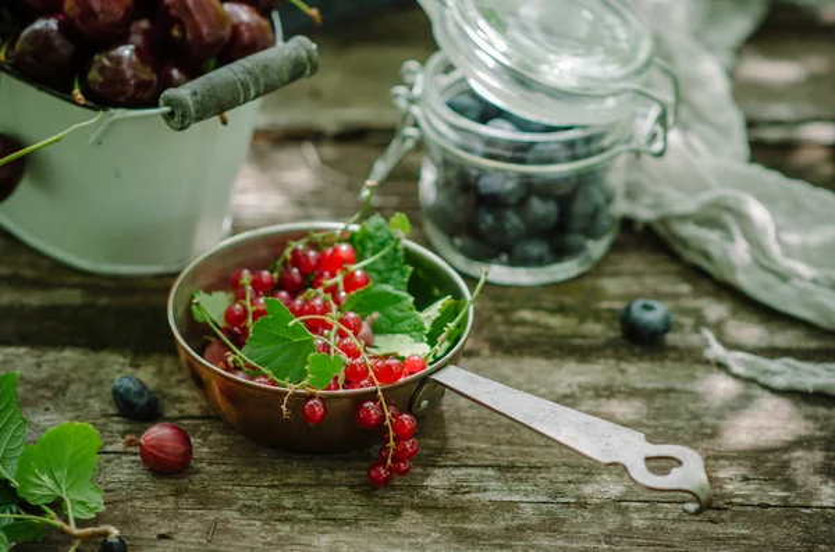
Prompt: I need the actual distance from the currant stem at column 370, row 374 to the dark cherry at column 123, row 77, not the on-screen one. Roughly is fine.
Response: Somewhere around 14 centimetres.

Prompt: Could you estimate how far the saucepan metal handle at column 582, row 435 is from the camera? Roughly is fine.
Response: Maybe 40 centimetres.

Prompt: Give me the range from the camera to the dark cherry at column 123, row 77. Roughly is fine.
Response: Looks like 46 centimetres.

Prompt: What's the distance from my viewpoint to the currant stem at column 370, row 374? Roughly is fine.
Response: Roughly 42 centimetres.

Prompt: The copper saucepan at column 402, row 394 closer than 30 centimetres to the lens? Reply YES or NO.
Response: NO.

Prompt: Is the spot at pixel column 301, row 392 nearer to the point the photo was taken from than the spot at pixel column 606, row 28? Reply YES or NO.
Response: YES.

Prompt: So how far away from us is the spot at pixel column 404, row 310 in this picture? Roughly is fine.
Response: The camera is 46 centimetres from the spot at pixel column 404, row 310.

